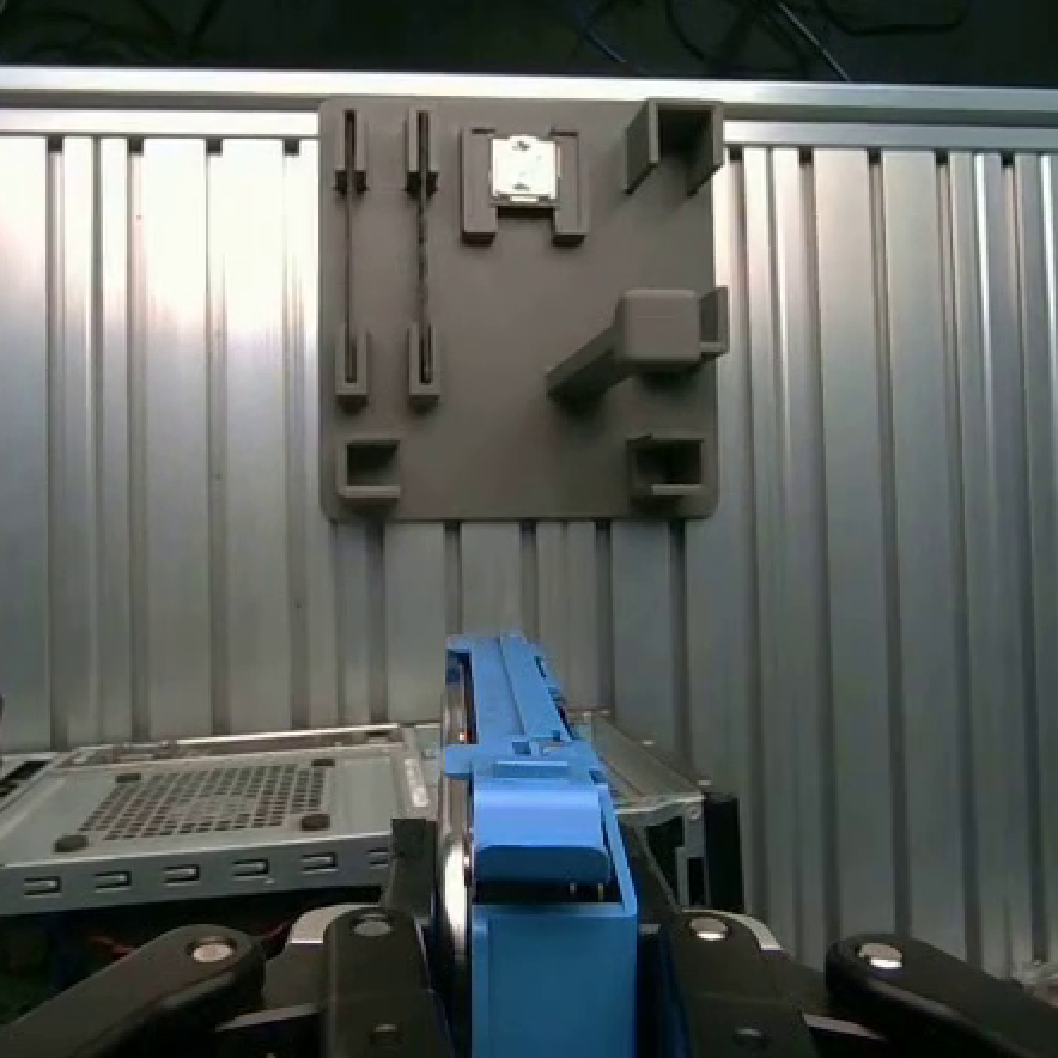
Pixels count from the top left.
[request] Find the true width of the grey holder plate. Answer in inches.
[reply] 7.9
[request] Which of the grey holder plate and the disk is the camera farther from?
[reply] grey holder plate
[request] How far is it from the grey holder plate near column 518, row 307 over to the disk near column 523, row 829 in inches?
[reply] 15.9
